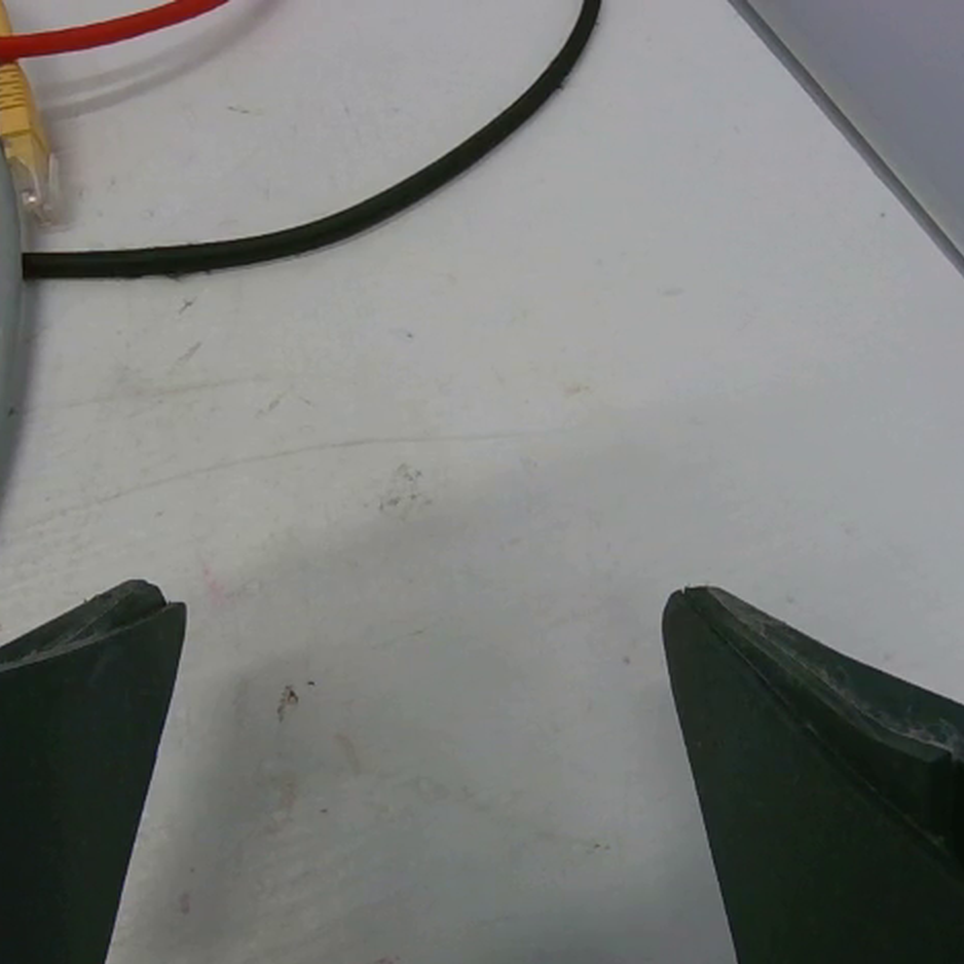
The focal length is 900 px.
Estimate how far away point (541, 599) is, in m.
0.20
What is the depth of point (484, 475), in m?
0.21
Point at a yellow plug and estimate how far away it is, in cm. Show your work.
Position in the image: (31, 159)
Edges: (0, 64), (52, 223)
Apparent span = √((52 − 0)² + (223 − 64)²) = 167 px
True span ≈ 4.6 cm
Depth = focal length × true span ÷ apparent span = 900 × 4.6 ÷ 167 = 24.8 cm
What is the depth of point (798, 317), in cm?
24.7
